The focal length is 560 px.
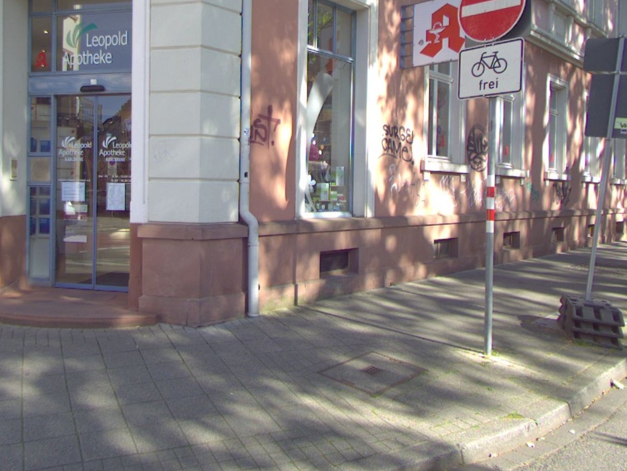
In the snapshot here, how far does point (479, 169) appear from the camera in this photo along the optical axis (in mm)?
9788

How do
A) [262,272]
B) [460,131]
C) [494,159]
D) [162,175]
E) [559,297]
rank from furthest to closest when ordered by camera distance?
[494,159] > [460,131] > [559,297] > [262,272] > [162,175]

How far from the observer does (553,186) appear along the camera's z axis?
41.2ft

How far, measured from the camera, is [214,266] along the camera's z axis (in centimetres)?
525

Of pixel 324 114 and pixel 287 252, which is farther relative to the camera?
pixel 324 114

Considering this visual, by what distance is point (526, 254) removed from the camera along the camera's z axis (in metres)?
11.3

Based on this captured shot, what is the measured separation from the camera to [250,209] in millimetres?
5525

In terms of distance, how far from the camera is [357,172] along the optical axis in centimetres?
743

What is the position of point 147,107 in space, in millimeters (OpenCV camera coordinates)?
(-1605, -1192, 5184)

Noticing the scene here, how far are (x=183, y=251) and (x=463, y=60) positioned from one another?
9.89ft

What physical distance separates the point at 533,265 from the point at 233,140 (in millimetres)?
6677

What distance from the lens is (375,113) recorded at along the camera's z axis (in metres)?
7.34

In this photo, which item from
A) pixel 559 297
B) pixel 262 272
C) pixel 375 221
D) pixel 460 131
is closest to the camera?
pixel 262 272

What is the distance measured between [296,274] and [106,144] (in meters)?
2.53

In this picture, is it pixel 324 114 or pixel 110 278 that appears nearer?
pixel 110 278

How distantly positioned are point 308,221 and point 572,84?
938cm

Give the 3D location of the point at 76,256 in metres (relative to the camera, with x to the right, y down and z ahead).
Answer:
(-3.95, 0.35, 8.85)

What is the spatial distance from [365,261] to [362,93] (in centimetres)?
209

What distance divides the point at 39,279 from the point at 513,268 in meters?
7.22

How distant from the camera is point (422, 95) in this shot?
8230mm

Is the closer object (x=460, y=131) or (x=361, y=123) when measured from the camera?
(x=361, y=123)

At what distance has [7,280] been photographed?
5773 mm

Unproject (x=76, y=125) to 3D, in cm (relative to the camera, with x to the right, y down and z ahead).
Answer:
(-399, -178, 883)
